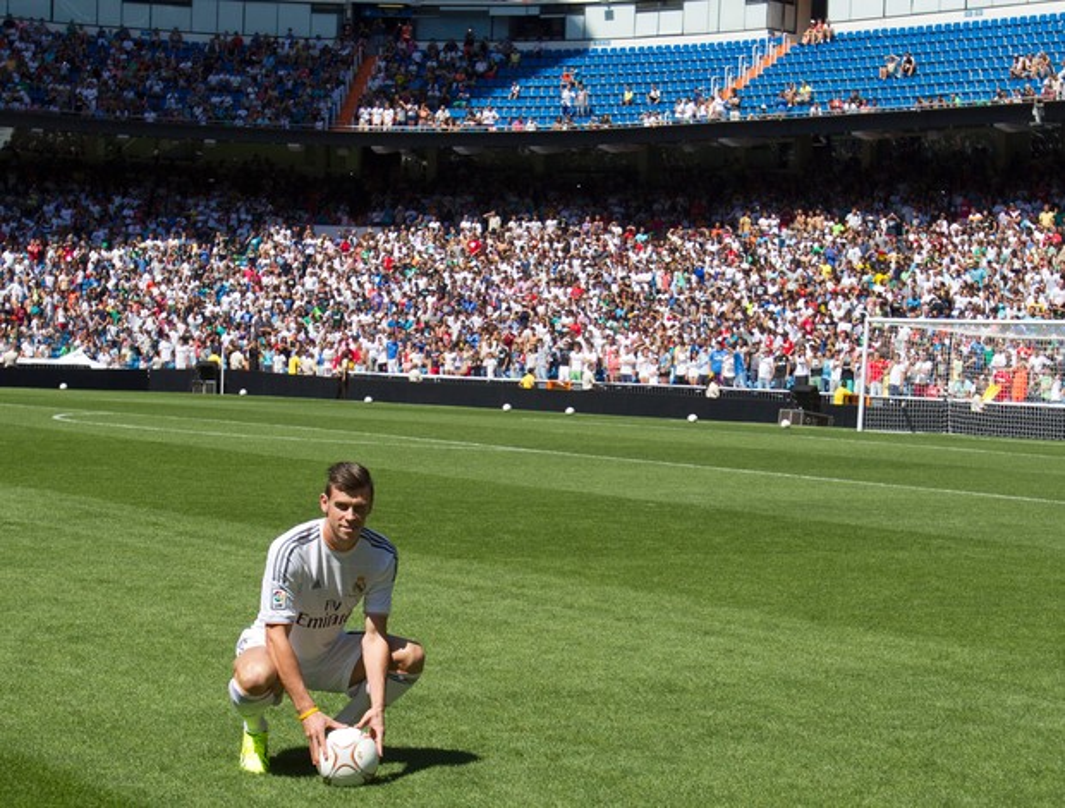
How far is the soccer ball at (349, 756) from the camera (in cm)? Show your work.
Edges: (320, 760), (379, 760)
Physical size ≈ 21.8 cm
Size in the image = 379 − 320 = 59 px
Focal length ≈ 1790 px
Depth = focal length × physical size / size in the image = 1790 × 21.8 / 59 = 661.4 cm
